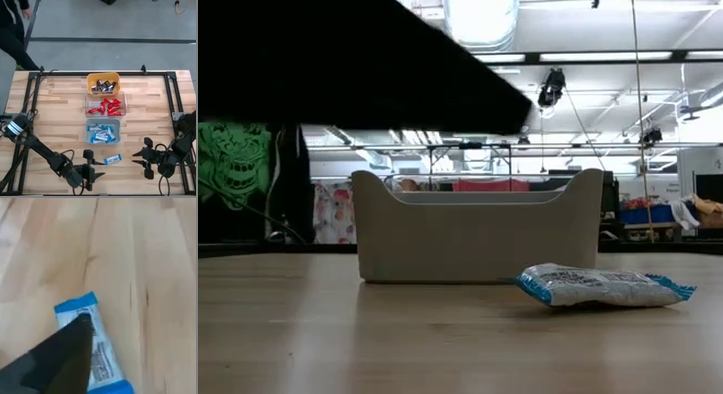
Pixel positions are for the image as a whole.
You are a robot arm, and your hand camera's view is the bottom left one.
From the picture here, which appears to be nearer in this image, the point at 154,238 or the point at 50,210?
the point at 154,238

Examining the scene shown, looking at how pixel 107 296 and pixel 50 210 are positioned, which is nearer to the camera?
pixel 107 296

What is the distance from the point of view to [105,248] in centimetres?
27.6

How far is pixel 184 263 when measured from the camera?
227mm

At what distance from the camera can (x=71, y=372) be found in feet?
0.261

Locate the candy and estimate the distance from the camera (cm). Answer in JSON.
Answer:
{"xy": [104, 362], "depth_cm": 17.7}

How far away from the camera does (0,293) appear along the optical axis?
0.286 metres

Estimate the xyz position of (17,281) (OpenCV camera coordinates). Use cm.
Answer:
(-7.5, -1.5, 29.0)

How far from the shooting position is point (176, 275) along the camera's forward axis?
222 millimetres

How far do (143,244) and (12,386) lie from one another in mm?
216

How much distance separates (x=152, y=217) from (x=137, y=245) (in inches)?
1.68

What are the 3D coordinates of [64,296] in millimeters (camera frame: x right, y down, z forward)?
(-27, 0, 250)

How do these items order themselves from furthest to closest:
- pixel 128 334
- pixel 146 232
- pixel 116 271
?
pixel 146 232
pixel 116 271
pixel 128 334

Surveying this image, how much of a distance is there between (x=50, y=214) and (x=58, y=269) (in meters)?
0.112

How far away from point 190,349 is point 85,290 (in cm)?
10.1

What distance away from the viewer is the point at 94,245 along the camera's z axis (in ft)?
0.939

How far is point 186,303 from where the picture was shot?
202 millimetres

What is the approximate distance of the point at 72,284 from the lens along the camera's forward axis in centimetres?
25.8
